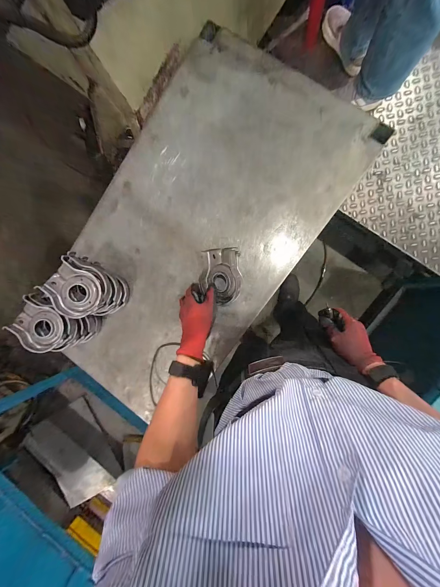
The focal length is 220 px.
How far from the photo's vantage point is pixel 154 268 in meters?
0.557

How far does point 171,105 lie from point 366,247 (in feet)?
3.520

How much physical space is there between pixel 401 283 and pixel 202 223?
1.053 m

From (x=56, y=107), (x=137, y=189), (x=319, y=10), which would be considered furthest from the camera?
(x=56, y=107)

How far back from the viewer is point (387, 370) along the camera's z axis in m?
0.410

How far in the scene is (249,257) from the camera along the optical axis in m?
0.526

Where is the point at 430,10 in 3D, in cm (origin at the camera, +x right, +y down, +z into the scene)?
(46.2, -61.9, 48.3)

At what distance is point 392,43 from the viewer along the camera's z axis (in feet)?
1.913

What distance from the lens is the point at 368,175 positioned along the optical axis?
87.7 cm

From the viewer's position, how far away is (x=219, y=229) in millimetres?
538

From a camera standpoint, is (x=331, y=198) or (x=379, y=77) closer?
(x=331, y=198)

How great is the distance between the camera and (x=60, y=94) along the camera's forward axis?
1.111 meters

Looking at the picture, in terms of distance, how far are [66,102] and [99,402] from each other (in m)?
1.641

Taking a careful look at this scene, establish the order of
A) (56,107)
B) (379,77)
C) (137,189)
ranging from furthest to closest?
(56,107) → (379,77) → (137,189)

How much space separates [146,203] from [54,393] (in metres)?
1.252

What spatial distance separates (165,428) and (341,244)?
1254 mm

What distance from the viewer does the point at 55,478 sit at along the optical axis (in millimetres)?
1234

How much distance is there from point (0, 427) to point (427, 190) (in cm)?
245.2

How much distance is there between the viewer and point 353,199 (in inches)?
35.07

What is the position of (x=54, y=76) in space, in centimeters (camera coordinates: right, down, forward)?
(-80.0, -105.0, 106.8)

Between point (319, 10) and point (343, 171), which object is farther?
point (319, 10)

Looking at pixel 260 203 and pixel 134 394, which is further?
pixel 134 394

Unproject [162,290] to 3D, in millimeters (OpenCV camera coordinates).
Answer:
(-144, -6, 555)
